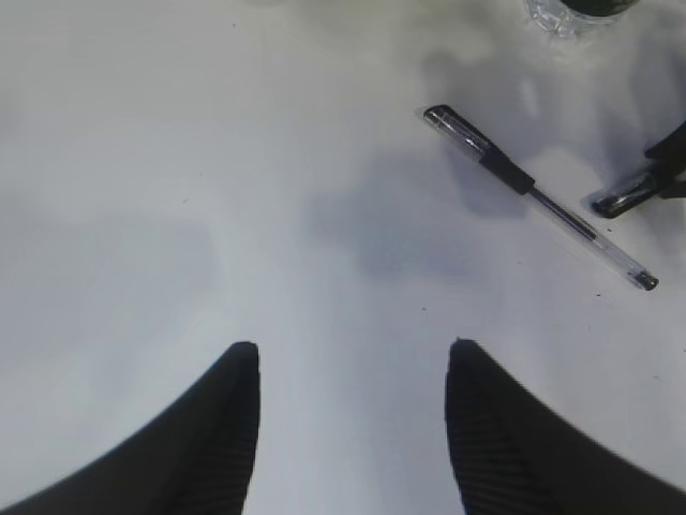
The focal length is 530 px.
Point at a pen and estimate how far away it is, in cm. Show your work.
Pixel: (440, 117)
Edges: (430, 108), (653, 288)
Size in pixels = √((653 − 430)² + (288 − 108)²) = 287 px
Actual size ≈ 15.2 cm
Depth = focal length × actual size / size in pixels = 530 × 15.2 / 287 = 28.1 cm
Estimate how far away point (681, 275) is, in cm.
28.7
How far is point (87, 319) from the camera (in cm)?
25.5
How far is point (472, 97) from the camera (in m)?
0.288
